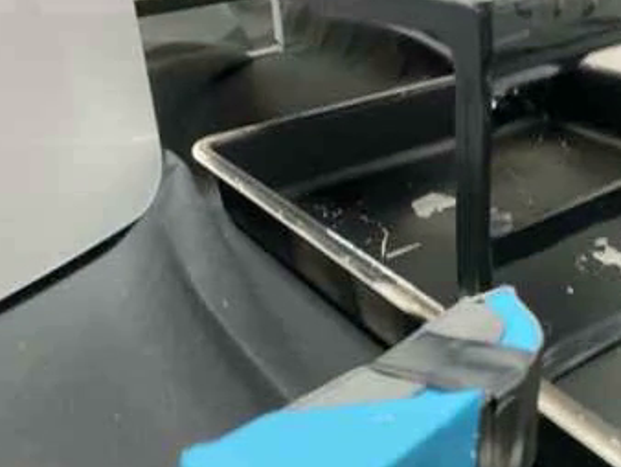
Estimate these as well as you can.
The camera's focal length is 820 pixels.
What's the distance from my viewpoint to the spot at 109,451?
Close to 0.32 m.
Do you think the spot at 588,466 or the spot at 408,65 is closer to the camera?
The closer one is the spot at 588,466.
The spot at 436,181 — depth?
About 0.51 m from the camera.
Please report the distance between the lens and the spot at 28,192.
0.41 m.
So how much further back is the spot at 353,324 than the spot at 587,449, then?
It's 0.14 m deeper.
